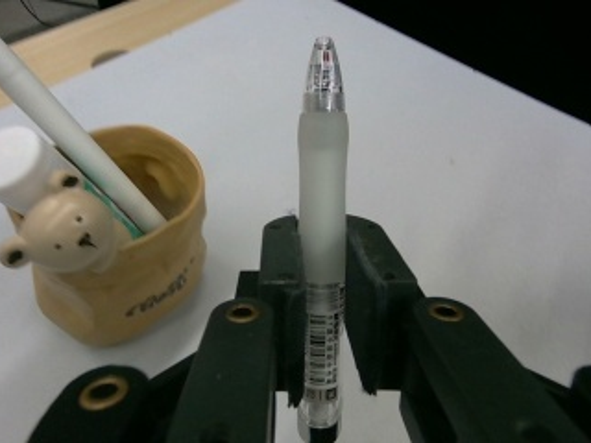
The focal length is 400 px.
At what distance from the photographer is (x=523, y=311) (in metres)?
0.259

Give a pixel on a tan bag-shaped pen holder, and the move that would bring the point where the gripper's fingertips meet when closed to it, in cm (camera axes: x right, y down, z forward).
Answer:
(124, 268), offset (-7.2, 1.1, 3.7)

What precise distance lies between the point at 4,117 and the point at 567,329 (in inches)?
16.04

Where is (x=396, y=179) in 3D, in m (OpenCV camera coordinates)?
(0.077, -0.032, 0.310)

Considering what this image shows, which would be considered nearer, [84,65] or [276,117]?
[276,117]

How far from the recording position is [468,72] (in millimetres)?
430

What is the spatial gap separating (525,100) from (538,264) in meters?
0.212

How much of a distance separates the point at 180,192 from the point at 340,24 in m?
0.341

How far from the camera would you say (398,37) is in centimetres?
45.0

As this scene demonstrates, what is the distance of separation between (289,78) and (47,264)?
0.291 metres

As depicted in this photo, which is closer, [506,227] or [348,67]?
[506,227]

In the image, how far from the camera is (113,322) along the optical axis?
17.7 cm

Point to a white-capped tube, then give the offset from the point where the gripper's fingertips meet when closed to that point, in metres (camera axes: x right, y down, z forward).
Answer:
(10,167), offset (-0.100, -0.024, 0.013)

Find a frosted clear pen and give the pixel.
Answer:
(322, 213)

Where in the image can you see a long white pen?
(34, 102)

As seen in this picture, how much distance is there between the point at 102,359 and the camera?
0.195 m

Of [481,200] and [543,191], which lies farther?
[543,191]

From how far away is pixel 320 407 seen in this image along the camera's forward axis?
8.6 centimetres

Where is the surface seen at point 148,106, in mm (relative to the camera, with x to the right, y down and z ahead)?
(-116, -91, 311)

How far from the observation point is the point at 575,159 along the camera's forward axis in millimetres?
370

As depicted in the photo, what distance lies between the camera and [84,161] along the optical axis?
160mm
